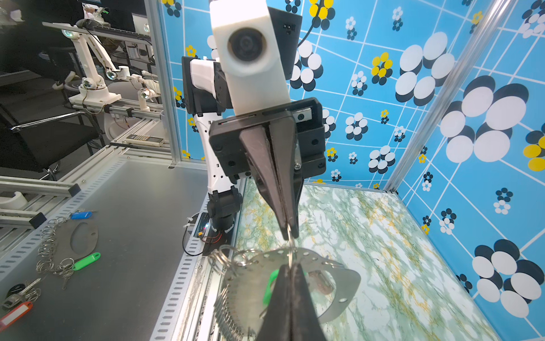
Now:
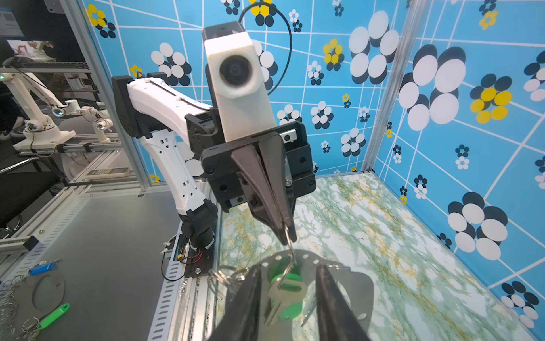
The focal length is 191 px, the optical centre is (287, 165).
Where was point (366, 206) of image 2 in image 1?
[385, 227]
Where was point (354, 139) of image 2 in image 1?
[384, 156]
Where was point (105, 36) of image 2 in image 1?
[170, 14]
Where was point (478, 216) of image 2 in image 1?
[509, 266]
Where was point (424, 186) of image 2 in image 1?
[451, 221]
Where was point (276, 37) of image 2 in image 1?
[328, 41]
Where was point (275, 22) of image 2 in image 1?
[331, 26]
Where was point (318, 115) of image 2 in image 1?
[353, 126]
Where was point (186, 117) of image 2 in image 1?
moved
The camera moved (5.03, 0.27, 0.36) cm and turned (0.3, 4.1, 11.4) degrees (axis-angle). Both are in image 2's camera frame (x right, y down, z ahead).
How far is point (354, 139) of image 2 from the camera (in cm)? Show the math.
Same point in image 1: (384, 156)
Lens distortion: small
Without the rotation = (384, 156) rotated by (-0.3, -4.1, -11.4) degrees = (364, 140)
Disparity in x = 364 - 354 = 10 px
Pixels from centre = 364 - 287 = 77 px
Depth = (focal length × move right - pixels from centre × move ahead) / disparity = (191 × 5.03 - 77 × 0.36) / 10 = (960.73 - 27.72) / 10 = 933.01 / 10 = 93.3 cm
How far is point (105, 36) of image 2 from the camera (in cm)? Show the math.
Same point in image 1: (170, 14)
Lens distortion: small, but non-square pixels can throw off triangulation
Depth by eye ≈ 54.2 cm
